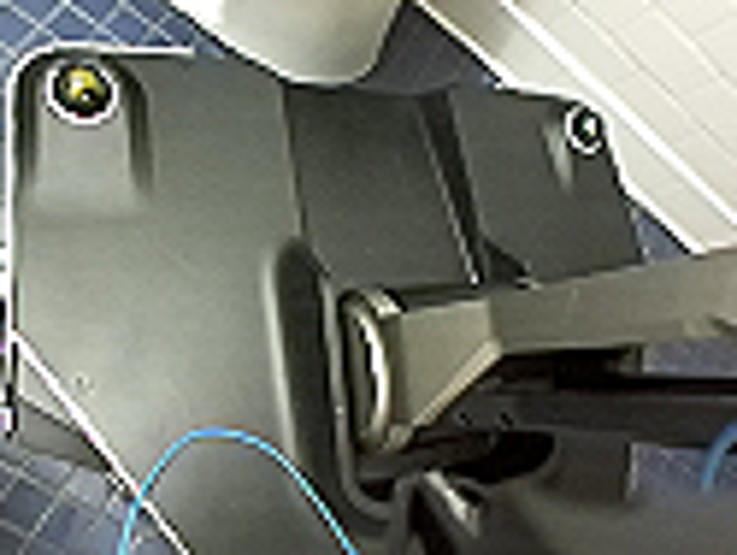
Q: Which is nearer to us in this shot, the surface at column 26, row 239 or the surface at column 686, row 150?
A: The surface at column 26, row 239.
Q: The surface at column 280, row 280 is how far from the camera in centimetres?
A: About 43.3 cm.
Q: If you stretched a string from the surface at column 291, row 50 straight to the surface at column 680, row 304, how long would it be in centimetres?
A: About 69.8 cm.
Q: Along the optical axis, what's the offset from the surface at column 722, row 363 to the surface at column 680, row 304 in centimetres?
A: About -94.8 cm.
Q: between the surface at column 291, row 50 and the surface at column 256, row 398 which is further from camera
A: The surface at column 291, row 50.
